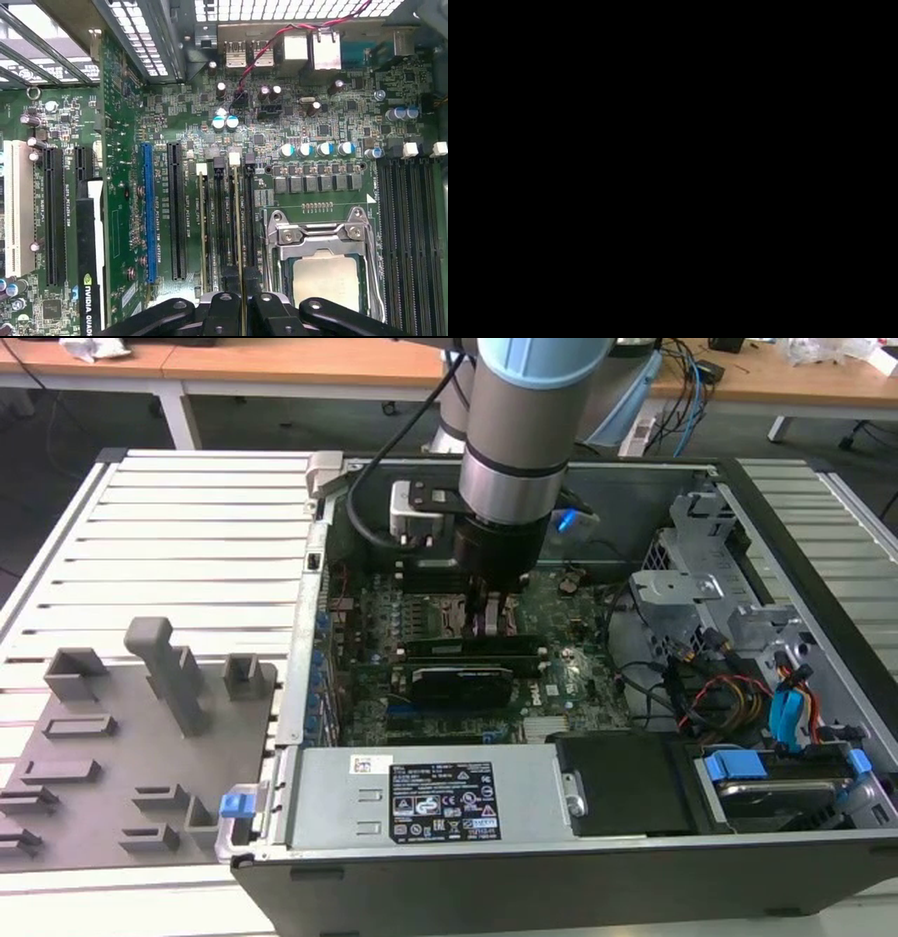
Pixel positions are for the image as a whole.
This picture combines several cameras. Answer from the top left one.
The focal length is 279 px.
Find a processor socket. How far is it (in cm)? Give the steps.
Location: (325, 274)
Edge pixels: (293, 280), (357, 280)
Apparent size = 357 − 293 = 64 px
True size ≈ 4.3 cm
Depth = focal length × true size / apparent size = 279 × 4.3 / 64 = 18.7 cm
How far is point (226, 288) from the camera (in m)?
0.139
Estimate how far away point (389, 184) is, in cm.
18.9
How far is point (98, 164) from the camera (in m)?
0.189
